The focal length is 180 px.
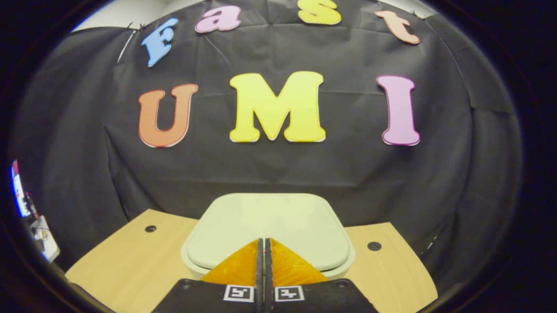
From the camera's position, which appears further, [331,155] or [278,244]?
[331,155]

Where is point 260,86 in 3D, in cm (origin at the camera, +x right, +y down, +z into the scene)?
(-6.2, -30.0, 58.9)

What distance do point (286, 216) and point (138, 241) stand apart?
24.91 inches

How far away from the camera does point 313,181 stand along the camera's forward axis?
2.030 feet

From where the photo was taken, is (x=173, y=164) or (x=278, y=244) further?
(x=173, y=164)

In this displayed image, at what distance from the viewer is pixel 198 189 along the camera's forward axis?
0.635 meters

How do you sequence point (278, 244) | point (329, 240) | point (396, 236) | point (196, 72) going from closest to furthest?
point (278, 244), point (329, 240), point (396, 236), point (196, 72)

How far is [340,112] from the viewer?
0.564 m

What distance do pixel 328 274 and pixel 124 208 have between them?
110.5 cm

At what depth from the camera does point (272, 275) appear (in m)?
0.085

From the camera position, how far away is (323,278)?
3.11 inches

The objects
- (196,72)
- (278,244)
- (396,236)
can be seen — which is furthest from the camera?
(196,72)

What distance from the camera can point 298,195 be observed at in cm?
31.7

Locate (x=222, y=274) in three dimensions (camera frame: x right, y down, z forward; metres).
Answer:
(-0.035, 0.086, 0.080)

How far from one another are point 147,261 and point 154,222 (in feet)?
0.879

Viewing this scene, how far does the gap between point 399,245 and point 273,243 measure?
0.613 m

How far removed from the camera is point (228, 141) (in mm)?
625

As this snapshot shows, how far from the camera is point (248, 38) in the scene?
1.789ft

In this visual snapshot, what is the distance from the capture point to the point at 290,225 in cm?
21.0

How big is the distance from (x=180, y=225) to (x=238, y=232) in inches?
22.64

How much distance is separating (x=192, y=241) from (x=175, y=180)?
0.577m

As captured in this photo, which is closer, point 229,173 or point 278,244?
point 278,244

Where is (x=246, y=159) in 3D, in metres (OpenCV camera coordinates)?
(-0.119, 0.014, 0.637)
